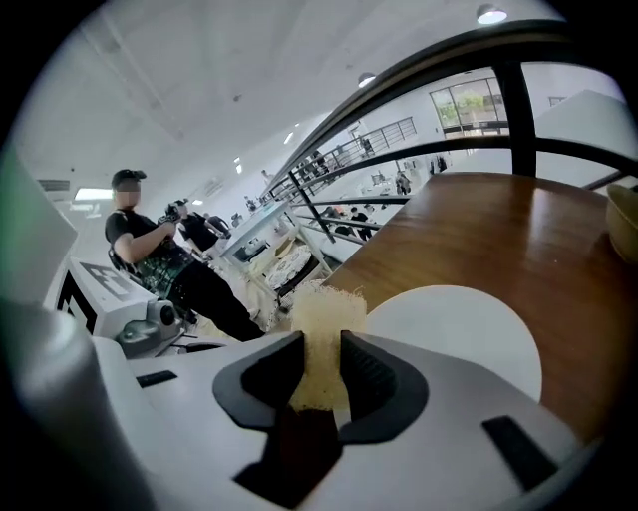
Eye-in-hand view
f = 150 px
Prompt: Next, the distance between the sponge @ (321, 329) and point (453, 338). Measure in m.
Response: roughly 0.103 m

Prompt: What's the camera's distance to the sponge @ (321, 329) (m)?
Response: roughly 0.106 m

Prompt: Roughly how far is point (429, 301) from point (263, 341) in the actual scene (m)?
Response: roughly 0.139 m

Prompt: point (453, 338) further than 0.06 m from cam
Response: yes

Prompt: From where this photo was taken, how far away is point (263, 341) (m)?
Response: roughly 0.084 m

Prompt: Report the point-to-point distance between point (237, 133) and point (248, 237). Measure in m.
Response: roughly 3.463 m

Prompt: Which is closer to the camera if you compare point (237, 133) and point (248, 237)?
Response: point (248, 237)

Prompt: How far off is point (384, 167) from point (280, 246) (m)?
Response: roughly 5.404 m

